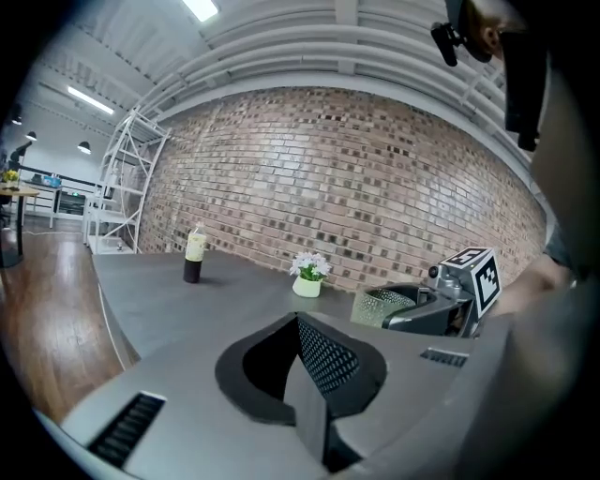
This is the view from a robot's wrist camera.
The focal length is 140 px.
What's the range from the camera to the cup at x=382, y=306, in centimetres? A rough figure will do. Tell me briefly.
13 cm or so.
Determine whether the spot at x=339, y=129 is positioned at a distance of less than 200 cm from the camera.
yes
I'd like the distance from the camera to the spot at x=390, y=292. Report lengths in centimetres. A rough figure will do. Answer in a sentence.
That's 19 cm.
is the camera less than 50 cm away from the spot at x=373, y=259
no
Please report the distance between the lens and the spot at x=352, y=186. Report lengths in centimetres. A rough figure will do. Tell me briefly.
83 cm, roughly.
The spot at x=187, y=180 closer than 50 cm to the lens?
no
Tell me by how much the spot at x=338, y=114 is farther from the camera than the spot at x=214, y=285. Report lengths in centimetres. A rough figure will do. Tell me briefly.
39 cm.
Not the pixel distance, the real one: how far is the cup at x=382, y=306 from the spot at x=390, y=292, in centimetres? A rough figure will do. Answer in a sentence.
I get 9 cm.
